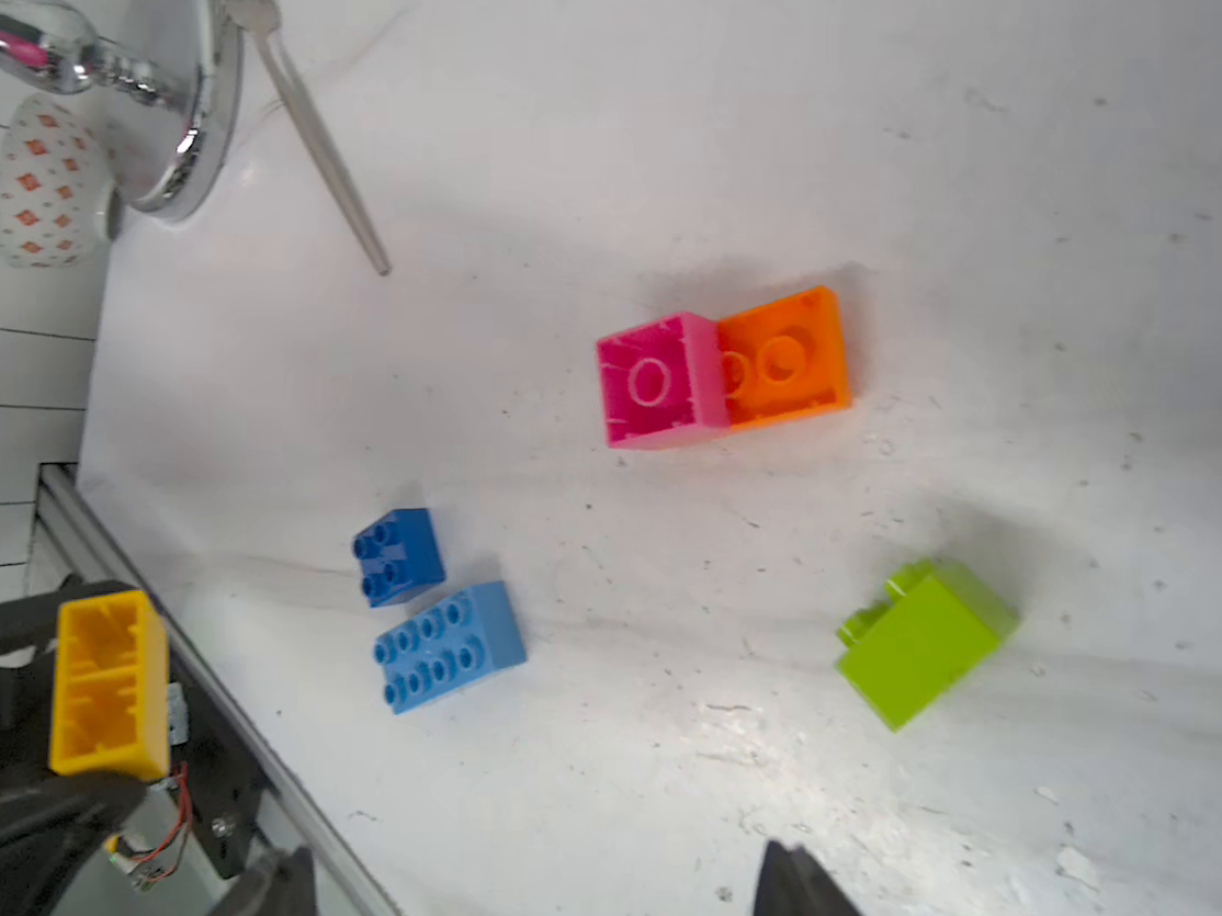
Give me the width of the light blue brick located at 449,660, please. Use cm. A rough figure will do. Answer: Roughly 3cm
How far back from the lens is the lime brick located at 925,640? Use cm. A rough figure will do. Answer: Roughly 17cm
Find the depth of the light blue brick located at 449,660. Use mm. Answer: Roughly 282mm
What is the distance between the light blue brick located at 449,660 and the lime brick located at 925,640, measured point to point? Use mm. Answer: Roughly 170mm
